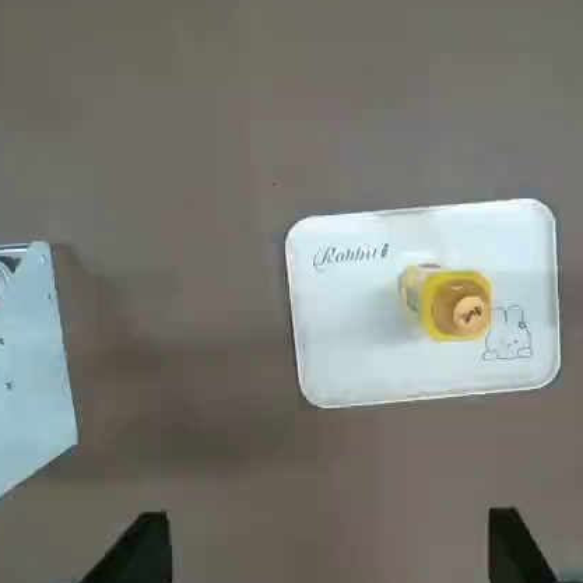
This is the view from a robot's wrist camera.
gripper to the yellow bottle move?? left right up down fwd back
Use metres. 0.075m to the right, 0.040m up and 0.286m forward to get there.
